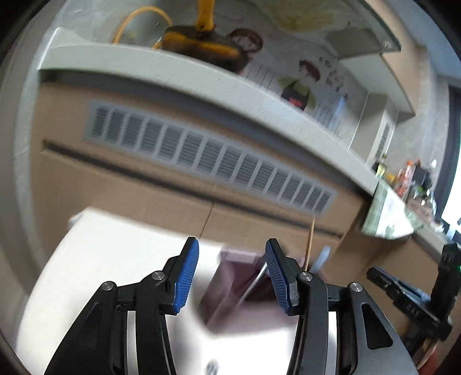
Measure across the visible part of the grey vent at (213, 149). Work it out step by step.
Real size ≈ 8.1 cm
Edges: (204, 177), (218, 134)
Size in pixels = sqrt((218 - 204)^2 + (177 - 134)^2) = 45 px
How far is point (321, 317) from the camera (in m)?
0.049
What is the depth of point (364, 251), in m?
0.582
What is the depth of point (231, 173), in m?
0.330
